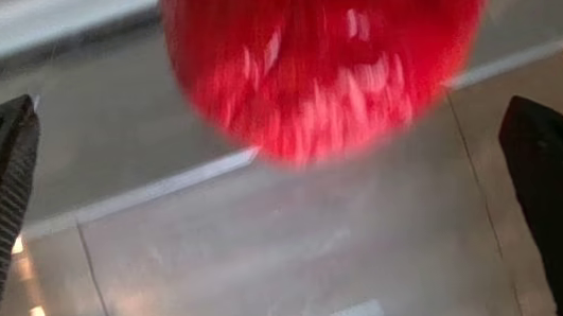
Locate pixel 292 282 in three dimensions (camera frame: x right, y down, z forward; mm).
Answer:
(3, 51, 287)

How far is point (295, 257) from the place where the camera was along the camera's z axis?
11.26 inches

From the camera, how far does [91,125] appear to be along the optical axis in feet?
0.870

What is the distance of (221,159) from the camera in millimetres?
274

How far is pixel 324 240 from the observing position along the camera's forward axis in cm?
28.8

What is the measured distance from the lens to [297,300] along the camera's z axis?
290mm

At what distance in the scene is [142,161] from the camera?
10.60 inches

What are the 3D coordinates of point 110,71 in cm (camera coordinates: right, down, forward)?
(-6.8, -3.4, 26.5)

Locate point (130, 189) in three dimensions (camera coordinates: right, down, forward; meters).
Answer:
(-0.061, 0.012, 0.270)

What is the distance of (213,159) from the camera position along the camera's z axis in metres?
0.274

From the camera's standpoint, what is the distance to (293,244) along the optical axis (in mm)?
285

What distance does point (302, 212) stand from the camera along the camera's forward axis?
285 mm
